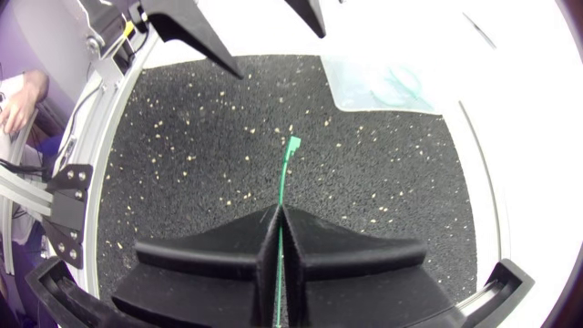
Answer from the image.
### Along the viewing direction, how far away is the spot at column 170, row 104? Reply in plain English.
About 0.288 m from the camera.

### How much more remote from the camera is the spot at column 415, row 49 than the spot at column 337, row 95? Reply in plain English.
Roughly 0.108 m.

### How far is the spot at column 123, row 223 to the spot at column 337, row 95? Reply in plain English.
About 0.362 m.

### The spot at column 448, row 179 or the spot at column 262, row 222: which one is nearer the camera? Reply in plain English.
The spot at column 262, row 222 is in front.

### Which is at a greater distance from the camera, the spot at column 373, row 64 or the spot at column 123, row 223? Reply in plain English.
The spot at column 373, row 64 is deeper.

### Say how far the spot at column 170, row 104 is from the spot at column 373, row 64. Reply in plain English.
Approximately 0.368 m.

